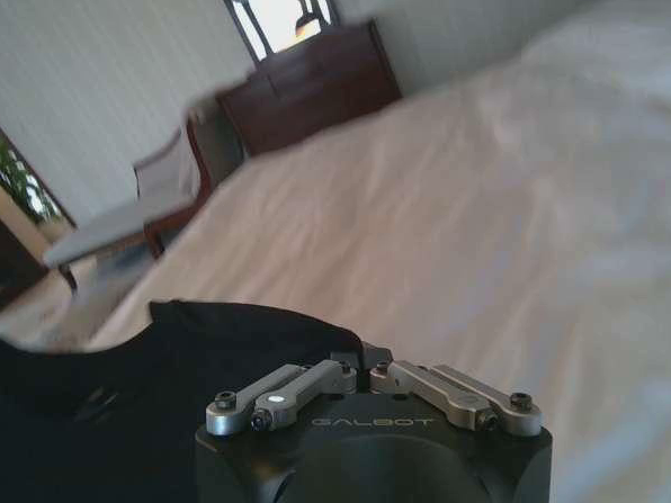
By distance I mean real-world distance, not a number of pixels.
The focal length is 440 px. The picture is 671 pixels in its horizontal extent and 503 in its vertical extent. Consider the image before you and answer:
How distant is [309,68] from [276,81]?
237mm

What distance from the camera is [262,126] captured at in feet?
10.053

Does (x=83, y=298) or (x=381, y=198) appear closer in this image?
(x=381, y=198)

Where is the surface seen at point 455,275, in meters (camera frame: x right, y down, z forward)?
(0.150, 0.030, 0.552)

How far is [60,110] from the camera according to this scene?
367.1cm

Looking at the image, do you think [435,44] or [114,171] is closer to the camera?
[435,44]

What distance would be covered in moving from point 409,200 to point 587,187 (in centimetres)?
29.1

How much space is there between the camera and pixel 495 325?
460mm

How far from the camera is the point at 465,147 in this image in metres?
0.887

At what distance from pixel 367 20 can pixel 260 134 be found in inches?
40.08

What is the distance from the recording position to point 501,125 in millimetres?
890

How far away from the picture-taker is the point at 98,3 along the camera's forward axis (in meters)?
3.228

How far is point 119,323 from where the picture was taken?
83.8 centimetres

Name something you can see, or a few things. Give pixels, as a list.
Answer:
- black cloth (140,397)

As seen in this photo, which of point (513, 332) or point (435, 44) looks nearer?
point (513, 332)

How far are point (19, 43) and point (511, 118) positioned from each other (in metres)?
4.035

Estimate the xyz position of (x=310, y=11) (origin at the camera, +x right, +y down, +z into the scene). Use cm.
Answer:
(-17.8, -168.6, 308.7)

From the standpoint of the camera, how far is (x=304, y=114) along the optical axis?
2.989 m
